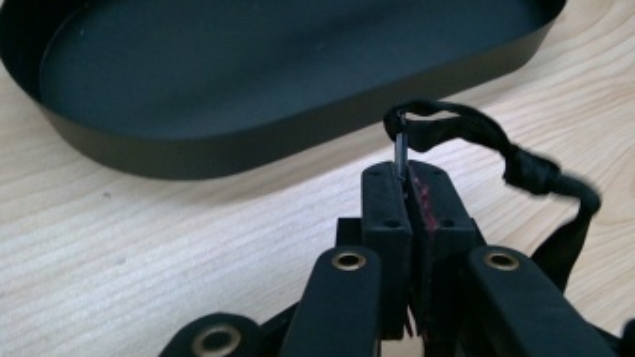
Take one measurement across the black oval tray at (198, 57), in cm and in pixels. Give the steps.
Actual size ≈ 24.5 cm
Edge pixels: (4, 62), (523, 62)
Size in the image = 523 - 4 = 519 px
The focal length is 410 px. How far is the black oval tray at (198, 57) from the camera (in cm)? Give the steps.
Depth = focal length × actual size / size in the image = 410 × 24.5 / 519 = 19.4 cm
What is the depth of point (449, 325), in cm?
8.2
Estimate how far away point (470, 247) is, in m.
0.078
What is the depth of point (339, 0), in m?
0.246
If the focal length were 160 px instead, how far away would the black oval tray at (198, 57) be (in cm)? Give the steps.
Depth = focal length × actual size / size in the image = 160 × 24.5 / 519 = 7.6 cm
